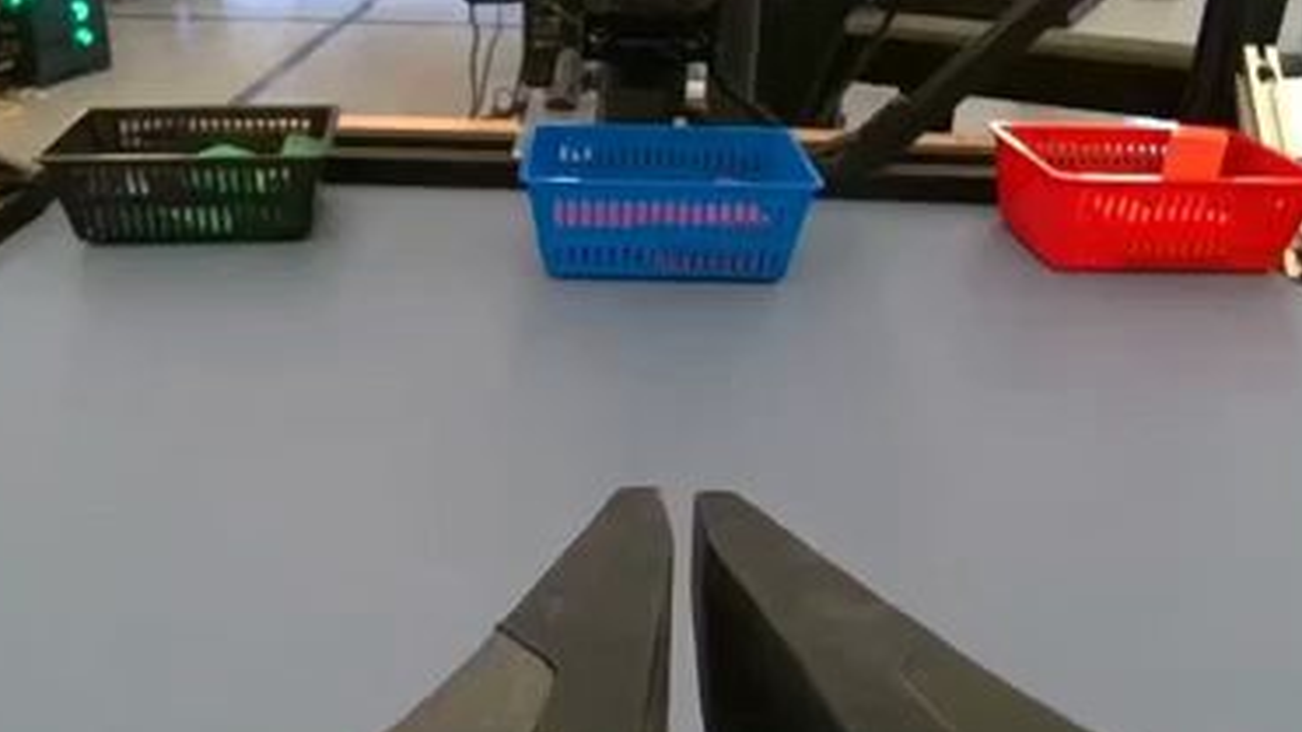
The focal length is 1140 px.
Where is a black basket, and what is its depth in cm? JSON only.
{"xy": [138, 173], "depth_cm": 60.9}
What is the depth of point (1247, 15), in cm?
67.6
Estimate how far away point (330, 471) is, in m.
0.43
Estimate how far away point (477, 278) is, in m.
0.60
